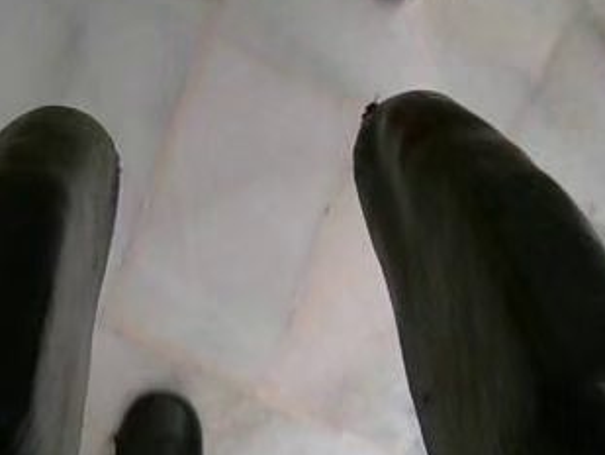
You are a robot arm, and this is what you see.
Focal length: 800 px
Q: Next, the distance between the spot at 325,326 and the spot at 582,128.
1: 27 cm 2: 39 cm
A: 1: 27 cm
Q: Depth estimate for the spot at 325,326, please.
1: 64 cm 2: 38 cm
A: 1: 64 cm
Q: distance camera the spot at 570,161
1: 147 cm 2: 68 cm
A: 2: 68 cm
